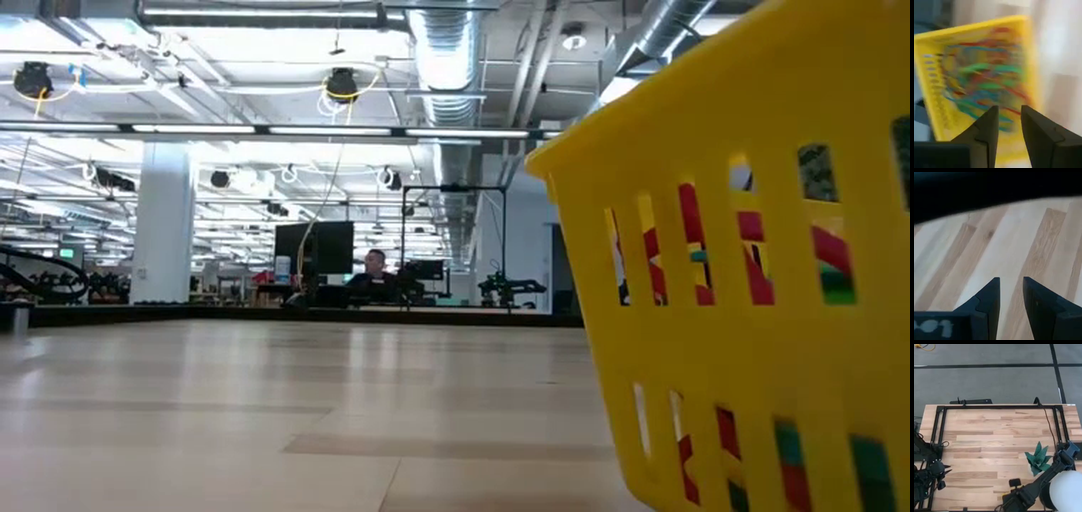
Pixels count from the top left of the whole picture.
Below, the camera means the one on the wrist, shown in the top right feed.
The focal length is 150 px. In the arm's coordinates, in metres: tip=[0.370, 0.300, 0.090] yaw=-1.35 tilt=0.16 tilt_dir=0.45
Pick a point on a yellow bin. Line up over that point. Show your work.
Yellow bin: at (934, 93)
Going straight down, the gripper lands at: (1006, 84)
Error right in the picture ≈ -0.078 m
Error up in the picture ≈ -0.002 m
Picture right, in the arm's axes = (cos(yaw), sin(yaw)) = (cos(-1.35), sin(-1.35)) = (0.219, -0.976)
Picture up, in the arm's axes = (-sin(yaw), cos(yaw)) = (0.976, 0.219)
Move = error right × picture right + error up × picture up = -0.078 × (0.219, -0.976) + (-0.002) × (0.976, 0.219) = (-0.019, 0.076) m
New position = tip + move = (0.370, 0.300) + (-0.019, 0.076) = (0.351, 0.376) m
Length of the move = √((-0.019)² + 0.076²) = 0.078 m
Already lined up (within 0.02 m)? 0.078 ≥ 0.02, so no
